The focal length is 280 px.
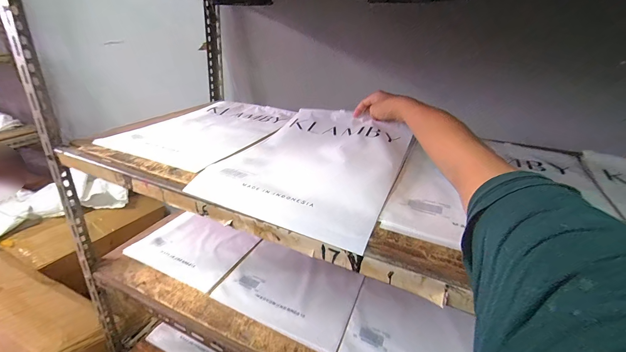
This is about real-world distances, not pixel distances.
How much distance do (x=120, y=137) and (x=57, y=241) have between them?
772 mm

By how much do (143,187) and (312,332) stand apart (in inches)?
16.85

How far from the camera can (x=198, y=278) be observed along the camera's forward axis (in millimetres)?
676

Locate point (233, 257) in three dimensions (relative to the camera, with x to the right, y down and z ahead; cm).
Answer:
(-20.8, 21.3, 72.0)

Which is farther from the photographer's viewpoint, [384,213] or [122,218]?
[122,218]

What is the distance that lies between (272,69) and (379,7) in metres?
0.441

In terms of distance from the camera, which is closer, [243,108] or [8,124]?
[243,108]

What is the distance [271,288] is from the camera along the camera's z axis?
65.6cm

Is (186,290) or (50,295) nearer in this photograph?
(186,290)

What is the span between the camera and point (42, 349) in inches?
26.85

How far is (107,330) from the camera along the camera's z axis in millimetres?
771

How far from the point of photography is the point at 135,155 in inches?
21.06

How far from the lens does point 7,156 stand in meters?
1.288

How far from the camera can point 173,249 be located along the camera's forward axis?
755mm

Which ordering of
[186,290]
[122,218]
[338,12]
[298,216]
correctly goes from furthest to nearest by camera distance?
1. [122,218]
2. [338,12]
3. [186,290]
4. [298,216]

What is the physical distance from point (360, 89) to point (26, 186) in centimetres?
163.5

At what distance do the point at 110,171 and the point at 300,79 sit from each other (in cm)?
69.0

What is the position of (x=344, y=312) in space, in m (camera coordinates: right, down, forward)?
(0.068, 0.292, 0.588)

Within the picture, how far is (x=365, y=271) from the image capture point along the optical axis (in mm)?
340

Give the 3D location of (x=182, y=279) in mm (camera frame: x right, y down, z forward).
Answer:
(-320, 252, 676)

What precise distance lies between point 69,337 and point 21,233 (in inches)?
23.68

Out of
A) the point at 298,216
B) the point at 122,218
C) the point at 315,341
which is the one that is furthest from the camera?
the point at 122,218

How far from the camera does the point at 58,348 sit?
701mm
